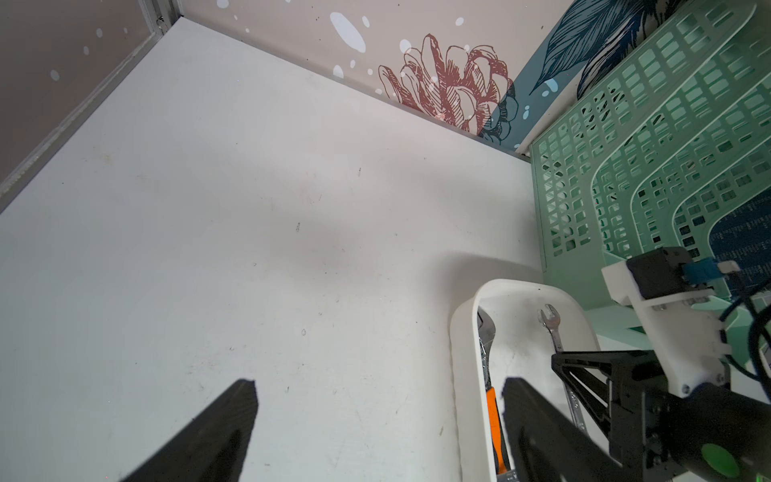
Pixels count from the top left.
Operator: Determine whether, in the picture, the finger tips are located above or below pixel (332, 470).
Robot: above
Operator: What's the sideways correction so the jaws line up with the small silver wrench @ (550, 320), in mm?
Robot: right by 208
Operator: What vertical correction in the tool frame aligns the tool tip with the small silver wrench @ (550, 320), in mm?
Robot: down by 149
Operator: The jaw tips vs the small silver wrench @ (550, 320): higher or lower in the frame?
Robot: lower
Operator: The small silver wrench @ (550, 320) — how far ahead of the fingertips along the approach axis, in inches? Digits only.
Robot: 7.5
